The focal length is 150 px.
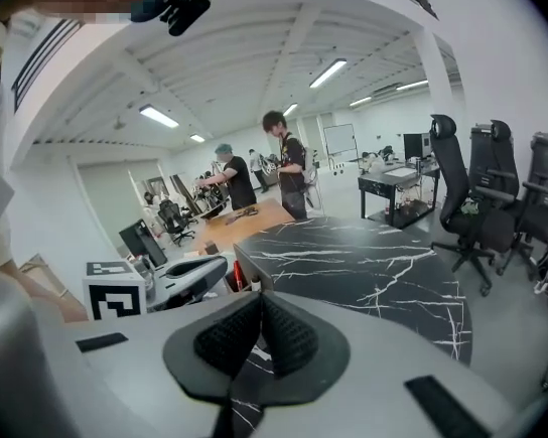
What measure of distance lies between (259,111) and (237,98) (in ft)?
4.987

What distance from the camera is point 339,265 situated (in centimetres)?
43.5

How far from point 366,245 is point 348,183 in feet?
13.894

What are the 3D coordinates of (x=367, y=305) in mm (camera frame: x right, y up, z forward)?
(216, -198, 299)

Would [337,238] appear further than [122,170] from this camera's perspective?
No

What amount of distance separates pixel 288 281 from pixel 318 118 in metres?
7.067

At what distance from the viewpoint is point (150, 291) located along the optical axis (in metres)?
0.142

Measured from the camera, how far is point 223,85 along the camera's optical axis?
228.8cm

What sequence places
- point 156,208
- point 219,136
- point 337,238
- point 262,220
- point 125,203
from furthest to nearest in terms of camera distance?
point 219,136 → point 156,208 → point 125,203 → point 262,220 → point 337,238

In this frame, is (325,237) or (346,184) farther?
(346,184)

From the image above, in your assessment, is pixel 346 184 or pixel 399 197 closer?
pixel 399 197

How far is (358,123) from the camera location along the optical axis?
5.711 m

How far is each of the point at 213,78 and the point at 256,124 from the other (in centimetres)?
352.9

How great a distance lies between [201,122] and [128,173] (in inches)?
100.04

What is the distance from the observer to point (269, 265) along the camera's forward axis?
0.523 meters

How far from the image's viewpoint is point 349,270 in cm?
40.9

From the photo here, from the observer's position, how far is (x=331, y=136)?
483.3 cm

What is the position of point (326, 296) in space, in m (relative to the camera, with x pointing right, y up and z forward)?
(0.135, -0.195, 0.356)

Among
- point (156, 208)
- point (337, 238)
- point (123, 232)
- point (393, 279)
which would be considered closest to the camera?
point (393, 279)

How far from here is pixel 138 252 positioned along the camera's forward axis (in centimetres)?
242.2

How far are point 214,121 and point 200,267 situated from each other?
5.184m

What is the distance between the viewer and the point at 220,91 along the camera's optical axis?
248.1 cm

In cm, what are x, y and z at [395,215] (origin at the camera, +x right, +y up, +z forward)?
(159.3, 3.5, 174.2)
